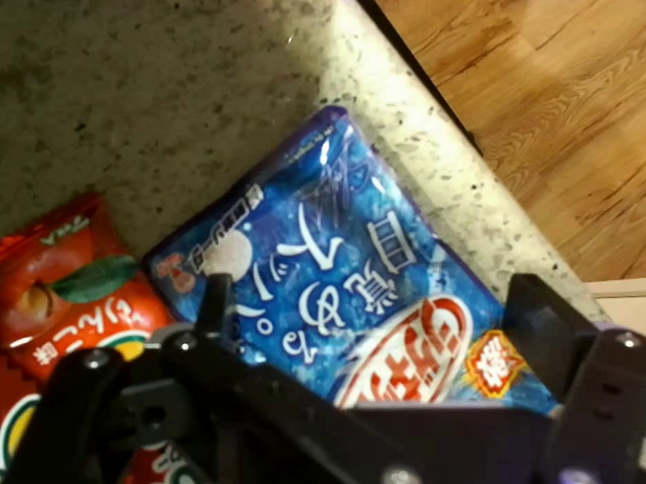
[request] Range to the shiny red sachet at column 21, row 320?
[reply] 14.1 centimetres.
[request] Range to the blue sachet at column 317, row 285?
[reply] 16.5 centimetres.
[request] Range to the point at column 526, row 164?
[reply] 112.2 centimetres.
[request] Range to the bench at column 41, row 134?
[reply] 16.2 centimetres.
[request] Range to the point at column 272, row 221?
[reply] 16.6 centimetres.
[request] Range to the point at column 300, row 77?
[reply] 17.6 centimetres.
